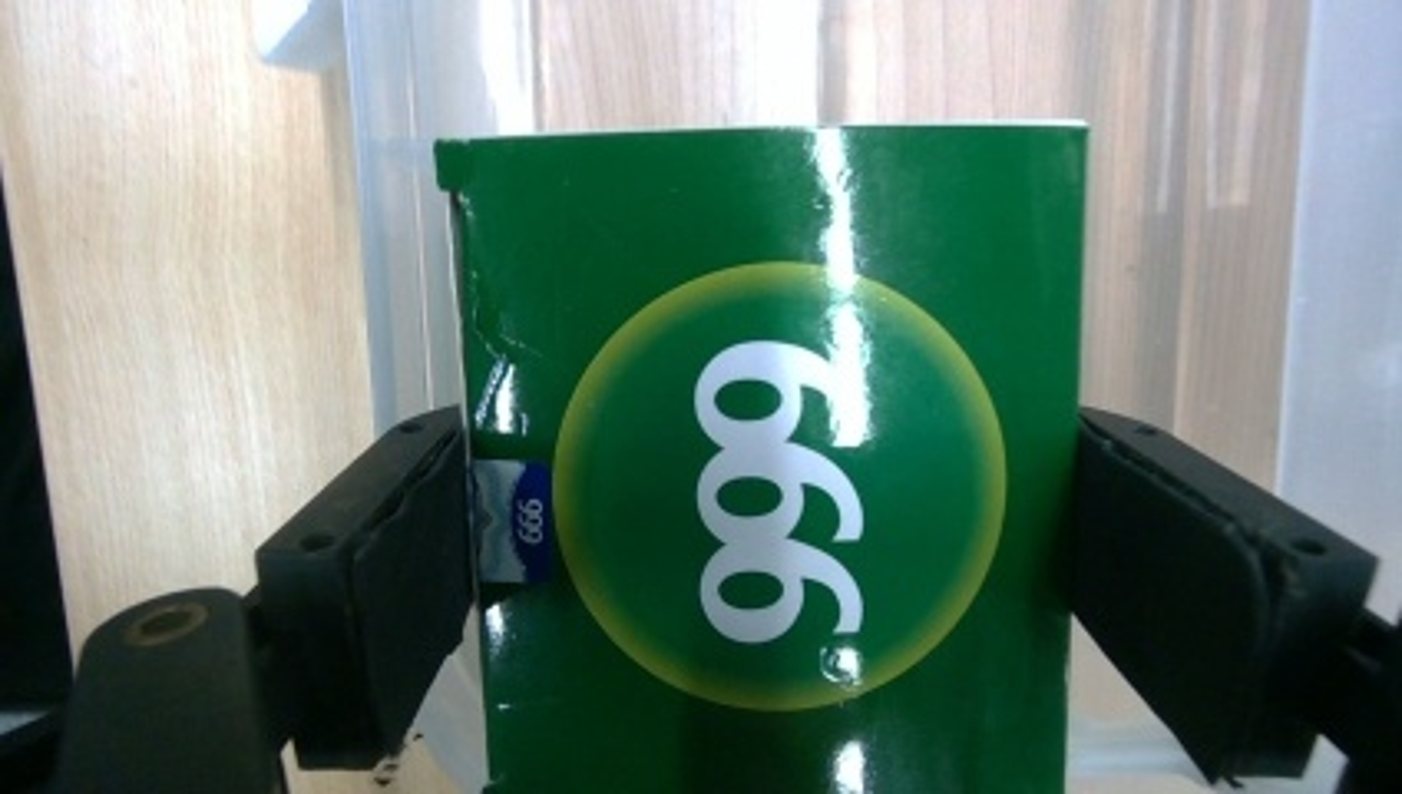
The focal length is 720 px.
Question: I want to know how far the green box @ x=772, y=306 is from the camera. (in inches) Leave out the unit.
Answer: 3

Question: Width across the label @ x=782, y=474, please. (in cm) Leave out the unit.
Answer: 5

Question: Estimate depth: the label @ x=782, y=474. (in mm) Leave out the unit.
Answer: 80

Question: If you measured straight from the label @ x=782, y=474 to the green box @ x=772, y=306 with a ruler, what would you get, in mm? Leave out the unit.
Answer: 19

